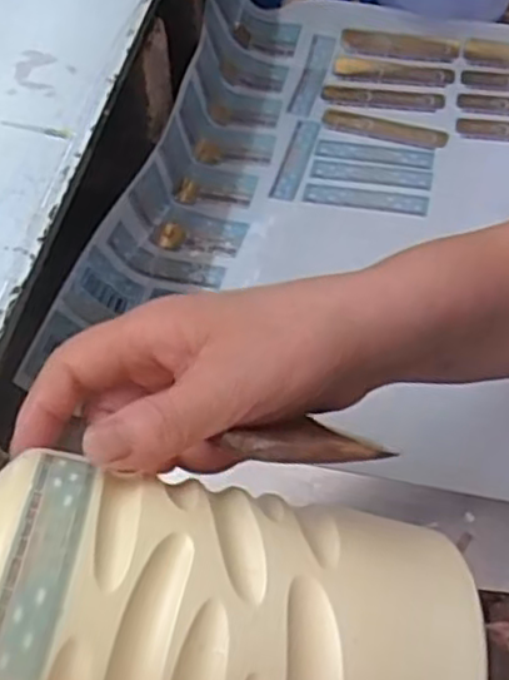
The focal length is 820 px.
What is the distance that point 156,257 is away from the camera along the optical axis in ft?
1.761

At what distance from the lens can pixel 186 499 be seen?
297 mm

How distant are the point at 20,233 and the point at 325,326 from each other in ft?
0.545

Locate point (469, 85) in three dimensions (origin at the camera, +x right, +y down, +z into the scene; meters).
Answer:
(0.166, -0.195, 0.623)

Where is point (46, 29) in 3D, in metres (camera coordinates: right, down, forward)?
(-0.118, -0.177, 0.465)

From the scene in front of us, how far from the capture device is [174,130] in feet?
1.811

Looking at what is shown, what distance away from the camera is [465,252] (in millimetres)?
344

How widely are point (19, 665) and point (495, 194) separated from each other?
0.435 m

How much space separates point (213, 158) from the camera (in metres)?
0.585

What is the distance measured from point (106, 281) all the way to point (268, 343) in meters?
0.230

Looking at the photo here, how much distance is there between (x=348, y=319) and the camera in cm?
30.1

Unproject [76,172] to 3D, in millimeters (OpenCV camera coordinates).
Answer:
(-88, -83, 408)

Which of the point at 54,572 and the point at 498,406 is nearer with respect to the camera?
the point at 54,572

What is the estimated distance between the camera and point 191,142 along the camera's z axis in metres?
0.579

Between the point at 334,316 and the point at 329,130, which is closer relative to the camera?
the point at 334,316

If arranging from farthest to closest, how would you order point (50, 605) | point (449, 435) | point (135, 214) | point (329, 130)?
point (329, 130), point (135, 214), point (449, 435), point (50, 605)

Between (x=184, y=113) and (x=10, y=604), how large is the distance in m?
0.402

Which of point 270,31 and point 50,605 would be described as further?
point 270,31

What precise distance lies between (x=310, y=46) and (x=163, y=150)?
0.617 ft

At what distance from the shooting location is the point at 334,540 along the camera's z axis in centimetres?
29.7

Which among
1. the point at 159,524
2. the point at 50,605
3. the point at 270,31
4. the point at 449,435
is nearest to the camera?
the point at 50,605

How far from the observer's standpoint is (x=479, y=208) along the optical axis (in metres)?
0.548

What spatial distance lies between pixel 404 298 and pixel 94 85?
0.227 m
